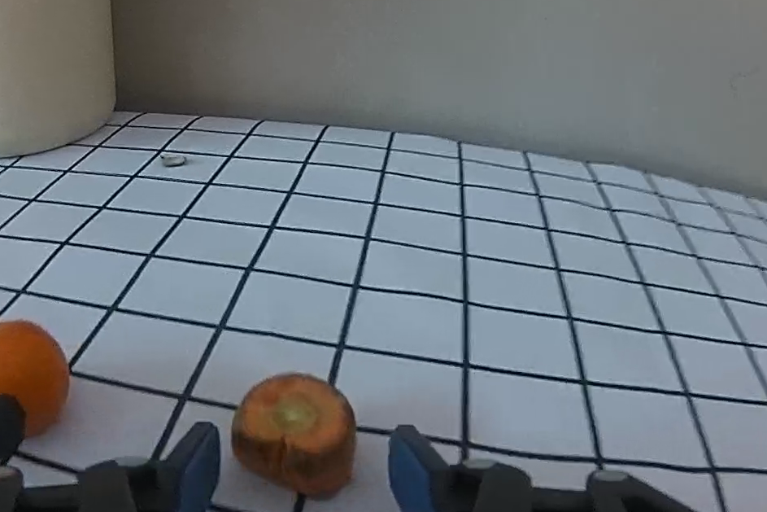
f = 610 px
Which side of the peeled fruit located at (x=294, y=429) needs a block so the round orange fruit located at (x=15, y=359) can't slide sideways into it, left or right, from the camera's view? left
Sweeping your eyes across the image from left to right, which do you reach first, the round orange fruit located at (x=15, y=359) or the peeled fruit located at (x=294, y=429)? the round orange fruit
